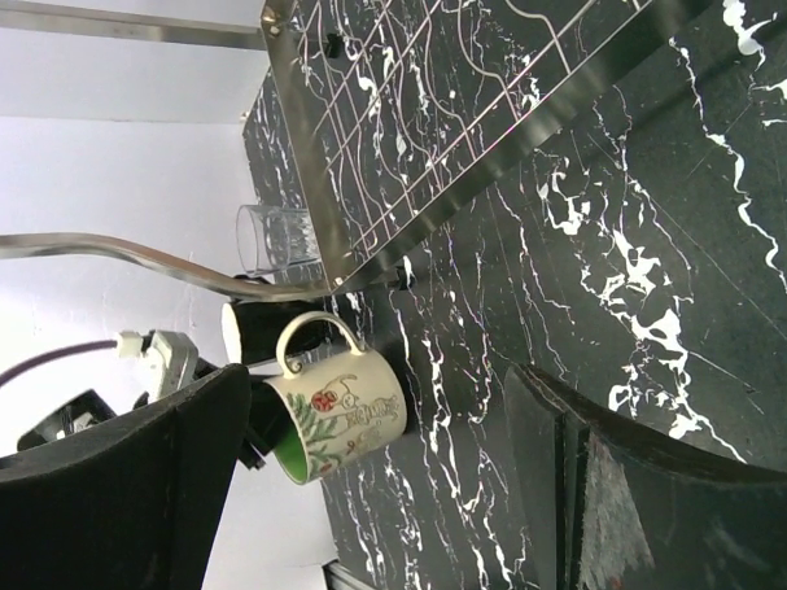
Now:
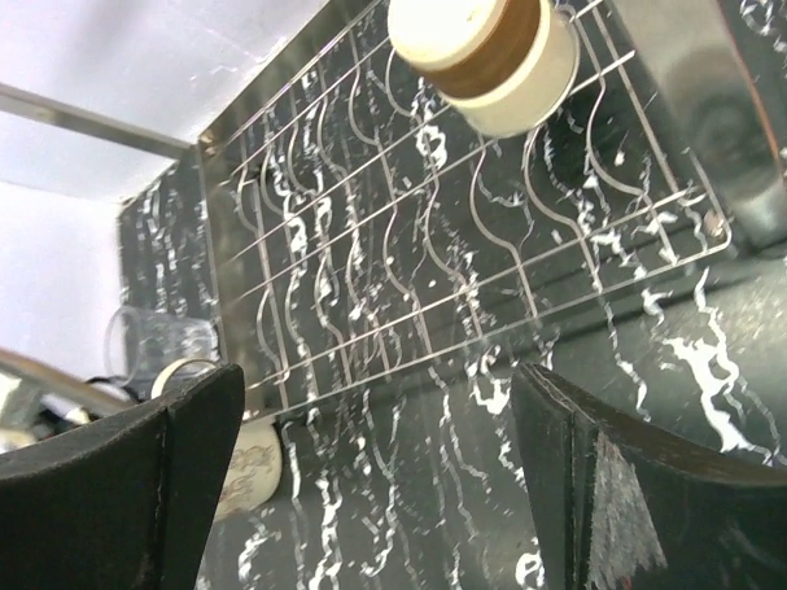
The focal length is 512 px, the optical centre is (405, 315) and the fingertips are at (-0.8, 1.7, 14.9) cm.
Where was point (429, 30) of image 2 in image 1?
out of view
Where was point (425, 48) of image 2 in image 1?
out of view
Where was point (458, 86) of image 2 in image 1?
out of view
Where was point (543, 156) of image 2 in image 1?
out of view
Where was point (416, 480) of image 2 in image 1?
[505, 323]
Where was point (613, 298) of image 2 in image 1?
[694, 47]
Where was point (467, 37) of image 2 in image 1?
out of view
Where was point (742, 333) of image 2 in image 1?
out of view
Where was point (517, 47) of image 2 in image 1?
out of view
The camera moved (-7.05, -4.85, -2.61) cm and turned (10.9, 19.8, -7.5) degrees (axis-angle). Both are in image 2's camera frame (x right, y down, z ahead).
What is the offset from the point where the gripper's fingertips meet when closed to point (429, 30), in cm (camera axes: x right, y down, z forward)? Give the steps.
In image 1: out of view, so can't triangulate
Depth ≈ 23.8 cm
Right of the camera ≈ 1.1 cm
Down from the camera ≈ -13.4 cm
From the fingertips = (right, down, depth) − fingertips = (1.1, -13.4, 23.8) − (-0.8, 1.7, 14.9) = (1.9, -15.1, 8.9) cm
Is that point where the fingertips would close? no
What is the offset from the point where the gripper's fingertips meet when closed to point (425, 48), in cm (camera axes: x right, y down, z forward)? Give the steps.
In image 1: out of view, so can't triangulate
Depth ≈ 24.0 cm
Right of the camera ≈ 1.0 cm
Down from the camera ≈ -12.7 cm
From the fingertips = (right, down, depth) − fingertips = (1.0, -12.7, 24.0) − (-0.8, 1.7, 14.9) = (1.8, -14.4, 9.1) cm
Is that point where the fingertips would close? no
